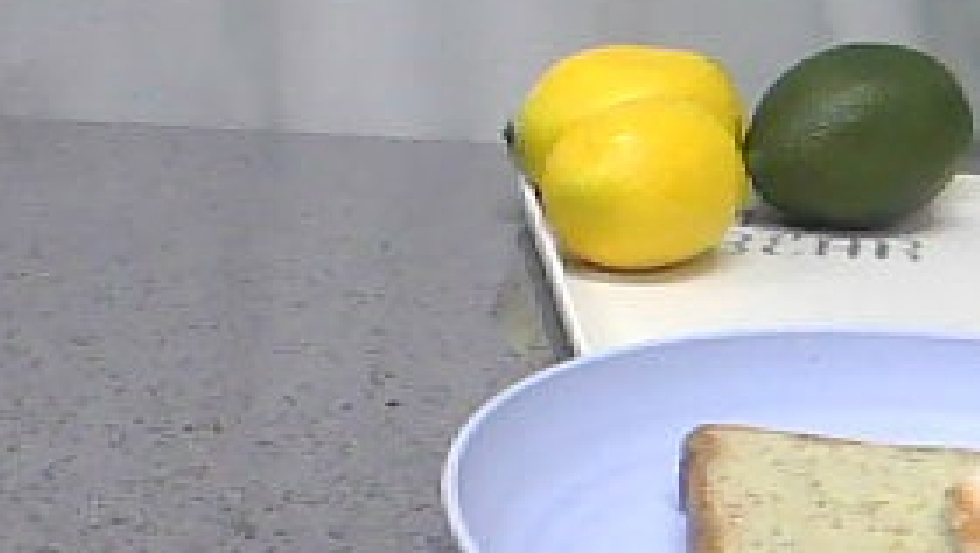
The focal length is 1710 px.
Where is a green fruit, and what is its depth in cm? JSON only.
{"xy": [855, 138], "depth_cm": 60.7}
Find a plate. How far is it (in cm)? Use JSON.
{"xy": [561, 484], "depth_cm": 37.2}
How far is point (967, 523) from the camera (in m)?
0.315
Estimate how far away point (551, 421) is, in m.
0.378
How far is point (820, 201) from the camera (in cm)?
62.0
